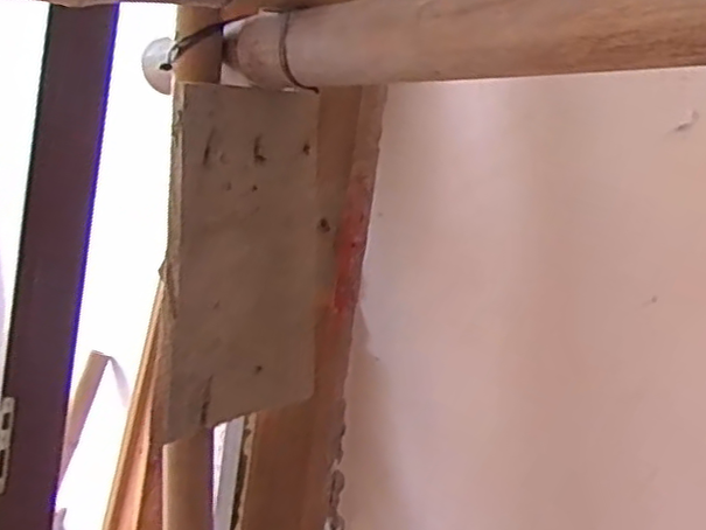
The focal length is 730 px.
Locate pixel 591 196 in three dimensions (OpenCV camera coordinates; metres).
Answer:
(0.252, -0.072, 0.783)

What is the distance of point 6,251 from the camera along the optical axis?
1674 millimetres

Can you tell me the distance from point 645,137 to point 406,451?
1.888ft

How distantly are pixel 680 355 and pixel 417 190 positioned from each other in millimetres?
370

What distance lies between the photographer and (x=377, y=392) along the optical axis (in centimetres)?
111.0

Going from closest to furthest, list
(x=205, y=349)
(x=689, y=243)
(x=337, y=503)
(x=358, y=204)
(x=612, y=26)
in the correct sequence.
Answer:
(x=612, y=26)
(x=205, y=349)
(x=689, y=243)
(x=358, y=204)
(x=337, y=503)

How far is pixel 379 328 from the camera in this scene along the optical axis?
1.074m

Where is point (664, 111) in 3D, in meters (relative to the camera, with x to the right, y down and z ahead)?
(0.300, -0.148, 0.712)

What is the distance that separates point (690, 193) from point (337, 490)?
71.0cm

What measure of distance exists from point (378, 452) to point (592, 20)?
854 mm

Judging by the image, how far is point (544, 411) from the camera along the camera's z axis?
91.1 cm

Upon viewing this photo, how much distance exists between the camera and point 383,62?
1.631 ft

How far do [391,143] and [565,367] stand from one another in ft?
1.122

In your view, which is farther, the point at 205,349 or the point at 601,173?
the point at 601,173

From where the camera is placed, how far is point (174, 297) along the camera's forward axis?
1.948 feet

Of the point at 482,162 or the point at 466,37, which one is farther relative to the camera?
the point at 482,162

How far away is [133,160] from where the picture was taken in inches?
63.10

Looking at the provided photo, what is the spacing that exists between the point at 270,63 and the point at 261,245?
0.530 feet

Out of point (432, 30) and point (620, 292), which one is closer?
point (432, 30)

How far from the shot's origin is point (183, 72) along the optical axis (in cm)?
62.1

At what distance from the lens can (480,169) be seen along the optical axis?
2.830ft

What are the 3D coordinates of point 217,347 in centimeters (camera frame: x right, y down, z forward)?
(-11.7, 7.1, 63.0)

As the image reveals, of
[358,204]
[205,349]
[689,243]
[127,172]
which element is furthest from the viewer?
[127,172]
